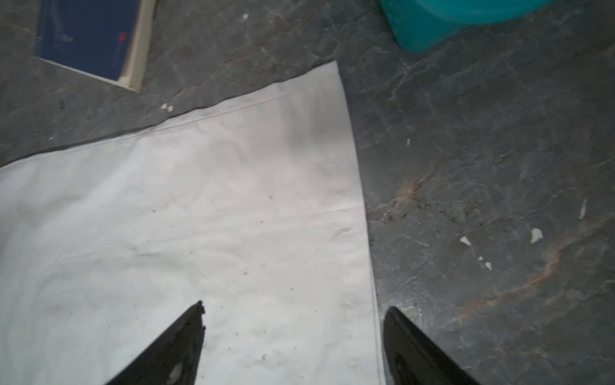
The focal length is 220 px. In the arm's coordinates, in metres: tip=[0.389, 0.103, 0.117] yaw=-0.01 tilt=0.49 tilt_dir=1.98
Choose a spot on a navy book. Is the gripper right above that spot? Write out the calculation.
Navy book: at (84, 36)
Where the gripper would land: (316, 249)
Offset right in the picture ≈ -0.224 m
Offset up in the picture ≈ 0.190 m
Picture right, in the arm's axes = (cos(yaw), sin(yaw)) = (cos(-0.01), sin(-0.01)) = (1.000, -0.010)
Picture up, in the arm's axes = (-sin(yaw), cos(yaw)) = (0.010, 1.000)
Move = offset right × picture right + offset up × picture up = -0.224 × (1.000, -0.010) + 0.190 × (0.010, 1.000) = (-0.222, 0.192) m
Goal = tip + move = (0.389, 0.103) + (-0.222, 0.192) = (0.167, 0.295) m
Length of the move = √((-0.222)² + 0.192²) = 0.294 m
Lined up (within 0.02 m)? 0.294 ≥ 0.02, so no
